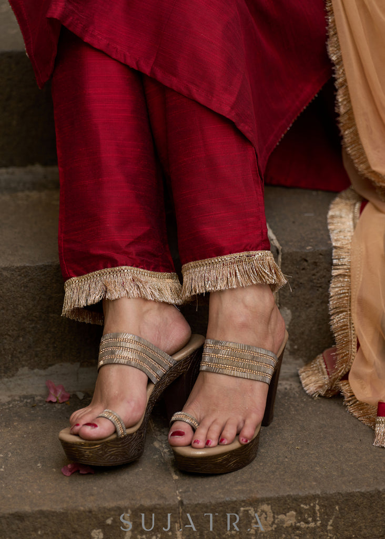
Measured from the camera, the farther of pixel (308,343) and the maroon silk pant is pixel (308,343).
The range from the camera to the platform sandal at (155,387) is 0.853 metres.
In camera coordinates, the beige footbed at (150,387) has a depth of 0.846 metres.
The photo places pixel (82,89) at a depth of 0.867 metres.
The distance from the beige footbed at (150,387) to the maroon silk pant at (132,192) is 0.212 metres.
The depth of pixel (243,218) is 0.847 metres.
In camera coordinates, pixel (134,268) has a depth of 0.858 metres.
